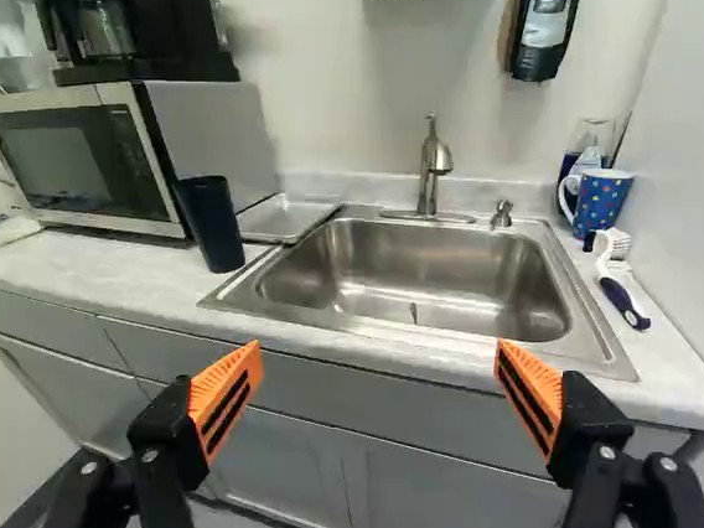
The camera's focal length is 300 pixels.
Any idea how far the dark cup at pixel x=212, y=228 is from the sink at pixel x=404, y=334?
[A] 38.5 centimeters
[B] 17.5 centimeters
A
Any idea how far the spotted mug at pixel x=602, y=200 is from the basin at pixel x=396, y=263?
[A] 48.8 centimeters
[B] 29.5 centimeters
A
Any idea how far the tray at pixel x=288, y=217 is from the small pump at pixel x=501, y=215?
[A] 56.0 centimeters
[B] 89.6 centimeters
A
Any idea how far the spot at x=114, y=419 is from the spot at x=700, y=464?
[A] 70.7 centimeters
[B] 119.9 centimeters
B
Any idea how far the spot at x=343, y=118 is from the spot at x=171, y=122?
[A] 76.8 centimeters
[B] 131.9 centimeters
[C] 44.7 centimeters
C
Any idea how far the spot at x=687, y=63 is from the spot at x=570, y=441?
[A] 144.9 centimeters
[B] 68.0 centimeters
B
Guess how far the small pump at pixel x=501, y=215 is from the lens.
[A] 45.6 centimeters
[B] 73.8 centimeters
[C] 119.4 centimeters
B
